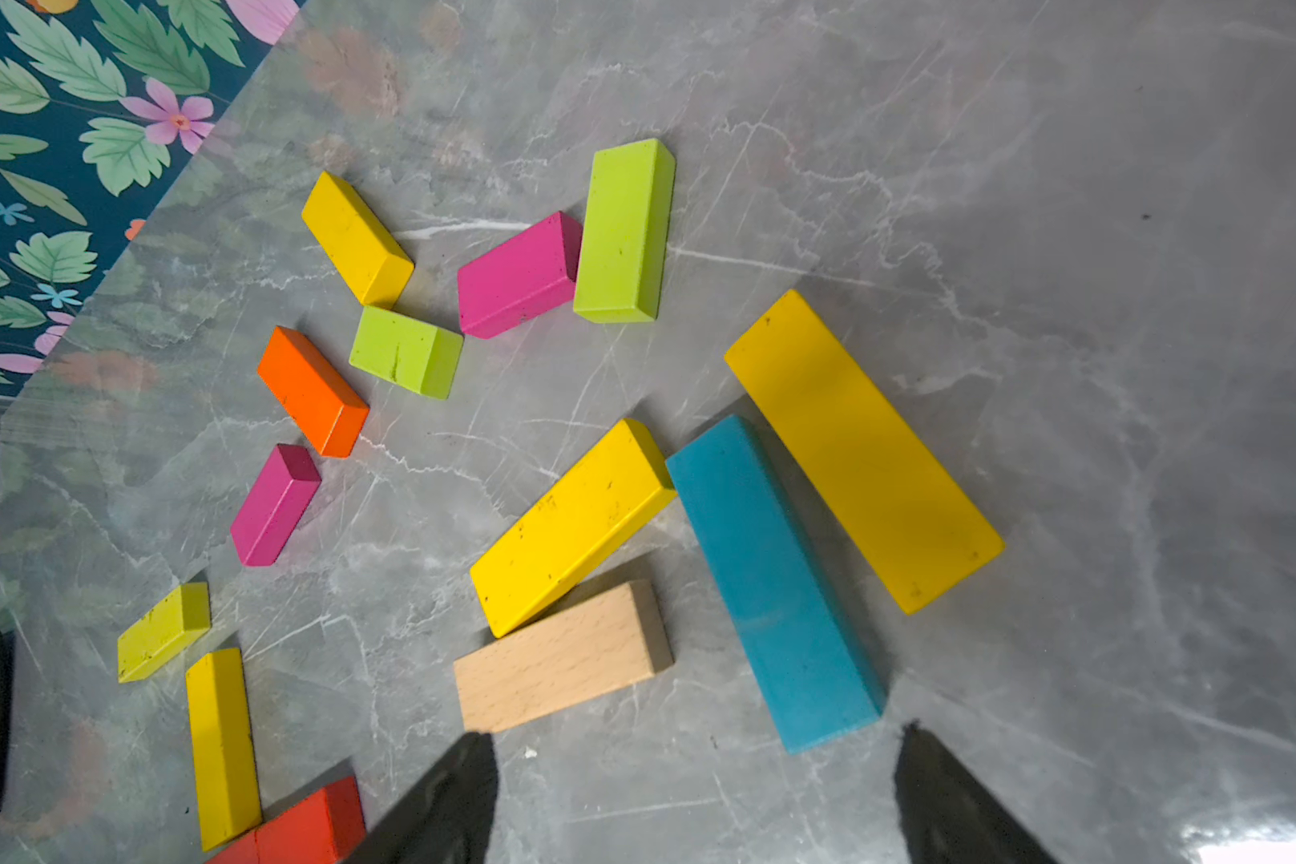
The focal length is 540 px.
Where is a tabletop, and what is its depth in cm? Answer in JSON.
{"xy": [1135, 403], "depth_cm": 13.4}
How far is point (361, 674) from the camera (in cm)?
26.2
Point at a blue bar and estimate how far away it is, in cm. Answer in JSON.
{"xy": [773, 581], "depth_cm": 15.7}
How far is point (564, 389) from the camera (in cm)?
22.2
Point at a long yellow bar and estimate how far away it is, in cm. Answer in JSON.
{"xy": [861, 451], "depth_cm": 15.1}
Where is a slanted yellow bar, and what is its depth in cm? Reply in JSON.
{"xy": [568, 527], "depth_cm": 19.7}
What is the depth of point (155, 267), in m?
0.443
